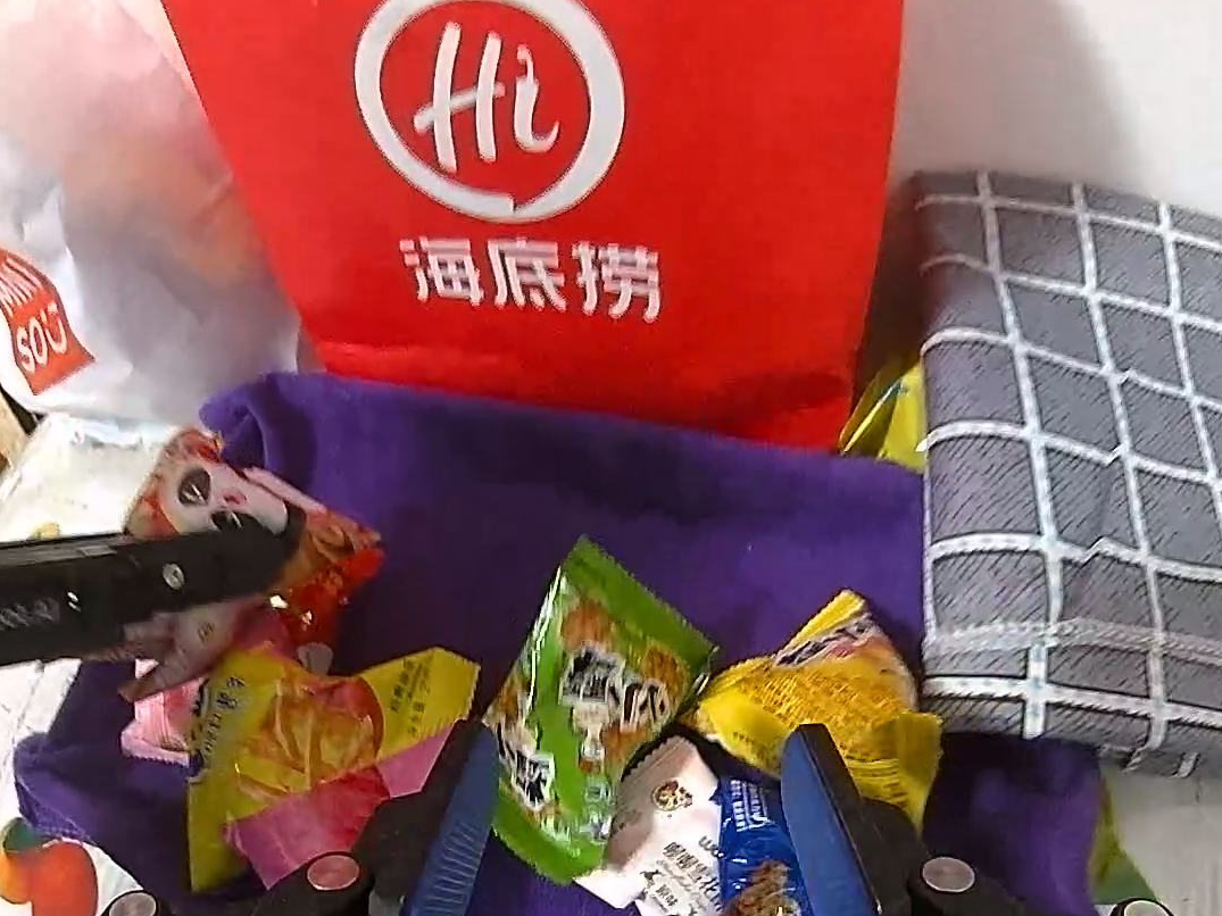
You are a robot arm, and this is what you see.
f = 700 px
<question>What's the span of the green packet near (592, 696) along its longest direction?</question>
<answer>0.08 m</answer>
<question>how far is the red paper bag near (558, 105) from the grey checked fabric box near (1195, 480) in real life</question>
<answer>0.24 m</answer>
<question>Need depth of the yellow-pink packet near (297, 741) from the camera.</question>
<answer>0.17 m</answer>
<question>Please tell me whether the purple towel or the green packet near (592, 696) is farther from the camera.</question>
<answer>the purple towel</answer>
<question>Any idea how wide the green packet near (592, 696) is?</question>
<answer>0.04 m</answer>
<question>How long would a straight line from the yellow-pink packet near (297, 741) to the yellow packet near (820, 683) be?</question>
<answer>0.14 m</answer>
